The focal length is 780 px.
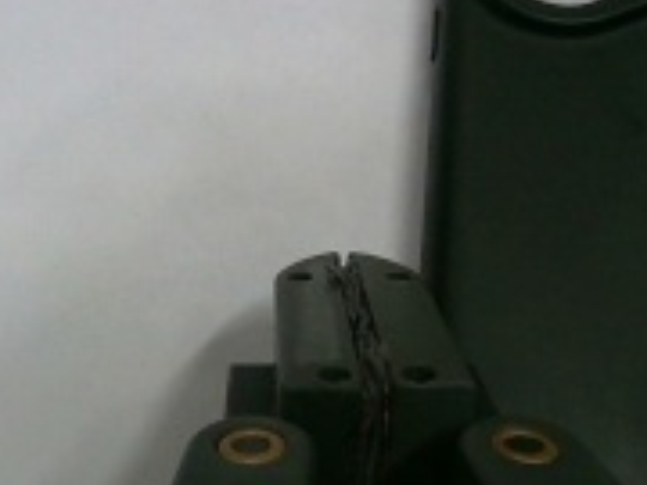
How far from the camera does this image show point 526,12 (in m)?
0.13

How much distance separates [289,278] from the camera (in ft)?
0.31

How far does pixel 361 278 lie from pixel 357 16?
0.227 ft

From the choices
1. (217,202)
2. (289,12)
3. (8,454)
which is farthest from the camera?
(289,12)

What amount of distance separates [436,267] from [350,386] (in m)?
0.04

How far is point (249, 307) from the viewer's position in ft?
0.38

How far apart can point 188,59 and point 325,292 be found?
6.5 cm

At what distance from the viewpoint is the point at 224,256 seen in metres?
0.12

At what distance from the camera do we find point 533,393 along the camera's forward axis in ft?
0.31

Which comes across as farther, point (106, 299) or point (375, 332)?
point (106, 299)

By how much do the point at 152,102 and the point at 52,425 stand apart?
57 mm

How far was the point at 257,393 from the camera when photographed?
0.09 m

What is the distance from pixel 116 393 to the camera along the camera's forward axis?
0.11 meters

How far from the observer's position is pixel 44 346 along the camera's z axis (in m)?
0.11

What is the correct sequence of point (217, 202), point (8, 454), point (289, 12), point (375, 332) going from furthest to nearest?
point (289, 12) → point (217, 202) → point (8, 454) → point (375, 332)

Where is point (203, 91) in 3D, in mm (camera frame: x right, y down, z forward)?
(-21, -26, 135)

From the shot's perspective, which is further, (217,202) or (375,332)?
(217,202)

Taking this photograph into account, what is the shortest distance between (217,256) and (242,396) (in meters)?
0.04

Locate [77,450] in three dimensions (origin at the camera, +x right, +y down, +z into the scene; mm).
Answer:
(-34, 29, 103)

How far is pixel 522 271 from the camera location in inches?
4.05

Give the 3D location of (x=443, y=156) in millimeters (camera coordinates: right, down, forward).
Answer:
(19, -13, 125)

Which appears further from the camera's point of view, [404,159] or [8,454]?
[404,159]

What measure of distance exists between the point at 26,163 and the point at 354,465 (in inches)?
3.17
